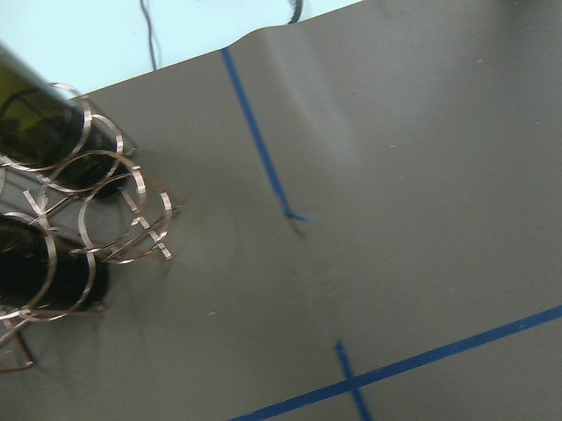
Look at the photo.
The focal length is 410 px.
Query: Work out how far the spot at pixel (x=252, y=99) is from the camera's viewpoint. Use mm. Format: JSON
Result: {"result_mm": 466}
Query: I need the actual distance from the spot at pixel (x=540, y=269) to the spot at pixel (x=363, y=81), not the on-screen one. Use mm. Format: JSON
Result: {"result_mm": 265}
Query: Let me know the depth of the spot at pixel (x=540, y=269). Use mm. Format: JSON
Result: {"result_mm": 390}
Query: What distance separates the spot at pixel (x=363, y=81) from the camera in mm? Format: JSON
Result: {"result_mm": 460}
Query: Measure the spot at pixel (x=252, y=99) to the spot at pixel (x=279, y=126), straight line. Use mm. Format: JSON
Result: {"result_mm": 47}
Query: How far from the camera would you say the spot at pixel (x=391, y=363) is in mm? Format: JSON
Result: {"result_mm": 380}
